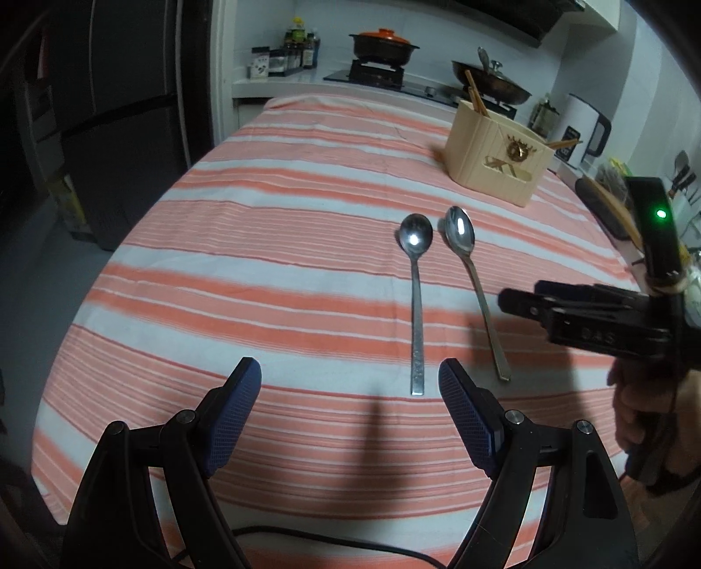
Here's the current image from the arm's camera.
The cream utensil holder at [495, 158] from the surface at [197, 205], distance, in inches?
~16.2 in
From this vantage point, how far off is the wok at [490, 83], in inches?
~23.7 in
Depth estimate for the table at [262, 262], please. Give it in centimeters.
~22.3 cm
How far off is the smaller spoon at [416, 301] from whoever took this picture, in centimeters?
~22.0 cm
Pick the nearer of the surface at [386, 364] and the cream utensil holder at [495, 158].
the surface at [386, 364]
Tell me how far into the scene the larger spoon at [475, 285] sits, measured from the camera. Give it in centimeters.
~24.4 cm
